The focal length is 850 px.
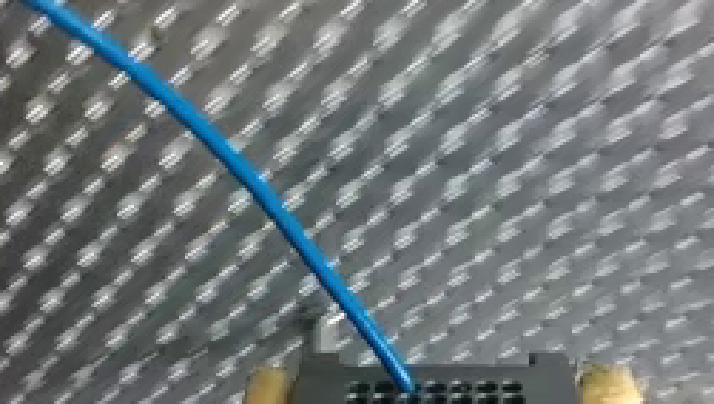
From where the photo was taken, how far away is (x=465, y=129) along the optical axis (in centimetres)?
30.3

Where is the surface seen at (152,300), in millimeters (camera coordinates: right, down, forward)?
(-80, 39, 341)

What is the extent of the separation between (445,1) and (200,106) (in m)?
0.090

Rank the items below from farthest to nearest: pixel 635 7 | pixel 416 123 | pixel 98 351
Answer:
1. pixel 98 351
2. pixel 416 123
3. pixel 635 7

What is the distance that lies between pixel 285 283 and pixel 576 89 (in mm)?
132

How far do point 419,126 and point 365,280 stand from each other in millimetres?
69

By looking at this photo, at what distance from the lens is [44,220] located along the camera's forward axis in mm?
324

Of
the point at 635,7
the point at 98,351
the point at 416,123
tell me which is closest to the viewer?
the point at 635,7

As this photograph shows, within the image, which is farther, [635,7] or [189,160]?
[189,160]

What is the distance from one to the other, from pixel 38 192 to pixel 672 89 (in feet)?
0.741

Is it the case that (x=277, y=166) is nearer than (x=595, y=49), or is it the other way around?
(x=595, y=49)

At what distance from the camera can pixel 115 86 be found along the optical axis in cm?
29.8

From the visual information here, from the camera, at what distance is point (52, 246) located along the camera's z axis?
1.079 feet

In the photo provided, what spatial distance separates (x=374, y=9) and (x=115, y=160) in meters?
0.105

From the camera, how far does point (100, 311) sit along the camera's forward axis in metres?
0.344

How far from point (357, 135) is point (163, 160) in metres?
0.068

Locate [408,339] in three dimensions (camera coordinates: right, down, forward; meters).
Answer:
(0.021, 0.057, 0.350)

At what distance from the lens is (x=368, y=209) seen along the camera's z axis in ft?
1.050

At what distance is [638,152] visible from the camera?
0.307 metres

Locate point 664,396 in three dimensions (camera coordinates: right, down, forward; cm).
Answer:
(13.7, 8.7, 36.8)

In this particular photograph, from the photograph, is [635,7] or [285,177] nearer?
[635,7]

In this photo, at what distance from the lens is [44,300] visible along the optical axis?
0.341m

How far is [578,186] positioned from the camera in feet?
1.033
